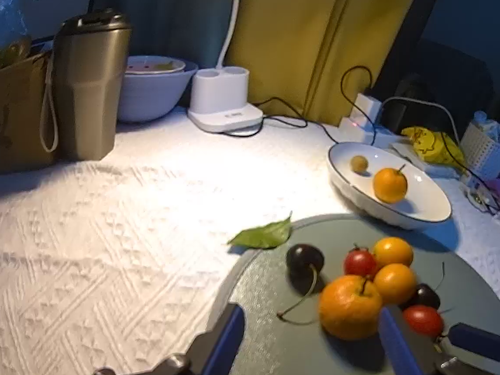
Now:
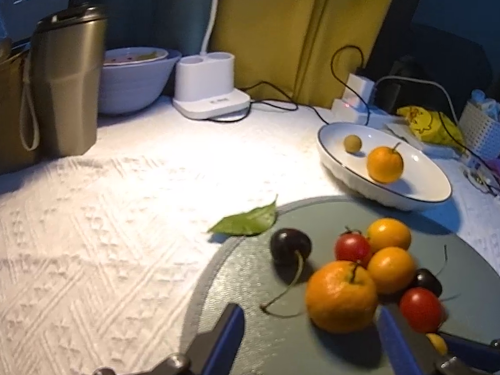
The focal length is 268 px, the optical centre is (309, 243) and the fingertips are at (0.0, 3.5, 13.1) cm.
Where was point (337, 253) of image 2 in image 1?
[346, 267]
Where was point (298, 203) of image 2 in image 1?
[309, 220]
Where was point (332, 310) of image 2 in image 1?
[343, 319]
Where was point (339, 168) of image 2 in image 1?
[348, 187]
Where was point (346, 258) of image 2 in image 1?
[355, 272]
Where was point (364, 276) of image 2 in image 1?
[372, 290]
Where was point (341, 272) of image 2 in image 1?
[352, 285]
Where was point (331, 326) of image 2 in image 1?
[342, 333]
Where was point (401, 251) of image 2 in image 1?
[404, 267]
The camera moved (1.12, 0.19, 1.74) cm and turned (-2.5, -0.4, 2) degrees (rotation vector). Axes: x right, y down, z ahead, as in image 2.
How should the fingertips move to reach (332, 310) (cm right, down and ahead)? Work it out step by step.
Same point in image 1: (343, 319)
Lens distortion: too large to triangulate
Depth by eye: about 14.0 cm
Right of the camera = (x - centre x) * depth / focal length = (332 - 309) * 14.0 / 268 = 1.2 cm
Down from the camera = (y - centre y) * depth / focal length = (310 - 243) * 14.0 / 268 = 3.5 cm
From the fingertips = (right, down, depth) - fingertips = (1.2, 3.5, 14.0) - (0.0, 3.5, 13.1) = (1.2, 0.0, 0.9) cm
Would the fingertips close on that exact spot? maybe
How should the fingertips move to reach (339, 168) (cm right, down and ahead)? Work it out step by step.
Same point in image 1: (348, 187)
Lens distortion: too large to triangulate
Depth by eye: about 25.1 cm
Right of the camera: about 2.9 cm
Down from the camera: about -7.2 cm
From the fingertips = (right, down, depth) - fingertips = (2.9, -7.2, 25.1) - (0.0, 3.5, 13.1) = (2.9, -10.7, 12.0) cm
Would the fingertips close on that exact spot? no
